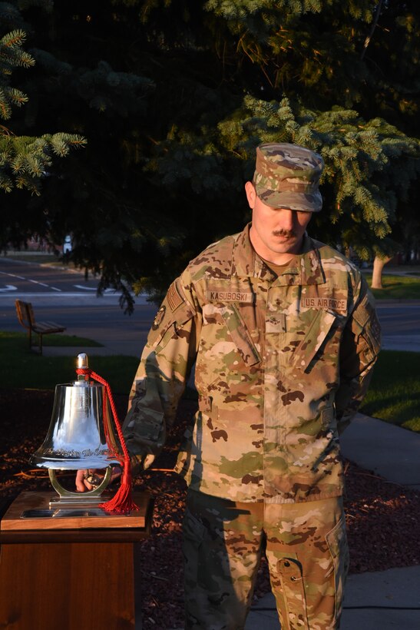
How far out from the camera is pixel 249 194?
2.78m

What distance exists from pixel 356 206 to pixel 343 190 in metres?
0.31

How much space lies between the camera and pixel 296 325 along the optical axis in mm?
2709

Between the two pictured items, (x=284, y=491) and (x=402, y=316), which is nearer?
(x=284, y=491)

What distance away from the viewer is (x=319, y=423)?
2697 millimetres

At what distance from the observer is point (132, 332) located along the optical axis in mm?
16734

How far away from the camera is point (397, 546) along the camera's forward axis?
505 centimetres

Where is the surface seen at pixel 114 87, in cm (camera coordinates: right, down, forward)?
(-55, -130, 532)

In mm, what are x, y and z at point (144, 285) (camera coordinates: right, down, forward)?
(-483, -219, 6883)

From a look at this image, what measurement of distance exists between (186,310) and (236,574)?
78 cm

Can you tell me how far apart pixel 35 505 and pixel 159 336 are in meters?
0.63

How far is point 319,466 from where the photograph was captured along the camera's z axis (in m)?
2.68

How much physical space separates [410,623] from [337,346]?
1920 millimetres

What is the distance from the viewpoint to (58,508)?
7.77 ft

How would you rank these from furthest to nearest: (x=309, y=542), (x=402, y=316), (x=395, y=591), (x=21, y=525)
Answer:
(x=402, y=316)
(x=395, y=591)
(x=309, y=542)
(x=21, y=525)

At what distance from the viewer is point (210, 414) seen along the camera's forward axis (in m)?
2.74

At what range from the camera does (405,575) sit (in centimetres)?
470

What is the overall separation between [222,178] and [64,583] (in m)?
3.56

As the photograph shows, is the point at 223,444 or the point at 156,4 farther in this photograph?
the point at 156,4

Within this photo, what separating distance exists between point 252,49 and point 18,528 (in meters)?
4.48

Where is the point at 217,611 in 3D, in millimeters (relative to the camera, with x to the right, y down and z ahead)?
(22, 860, 2693)

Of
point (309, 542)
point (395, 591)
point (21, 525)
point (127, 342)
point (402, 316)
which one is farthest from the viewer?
point (402, 316)

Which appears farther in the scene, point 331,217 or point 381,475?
point 381,475
